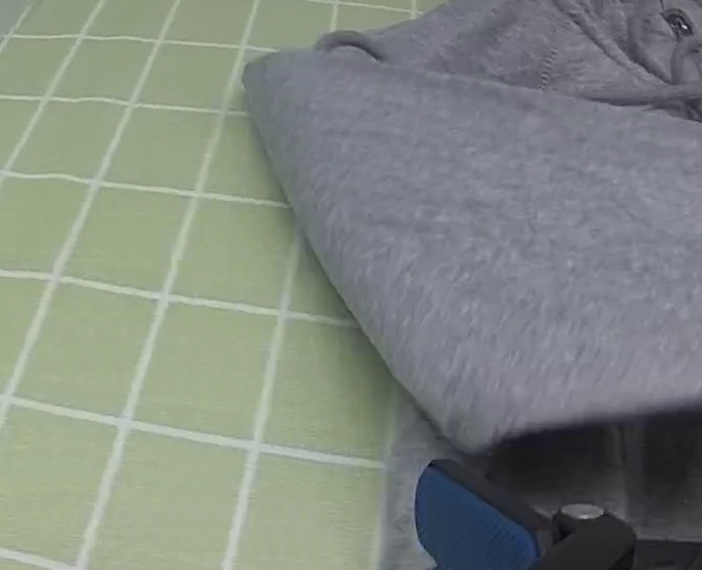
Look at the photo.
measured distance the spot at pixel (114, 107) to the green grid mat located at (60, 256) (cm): 8.2
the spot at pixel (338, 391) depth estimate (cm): 23.1
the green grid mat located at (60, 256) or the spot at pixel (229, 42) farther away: spot at pixel (229, 42)
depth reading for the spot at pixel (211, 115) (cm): 30.3
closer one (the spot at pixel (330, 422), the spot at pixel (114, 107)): spot at pixel (330, 422)
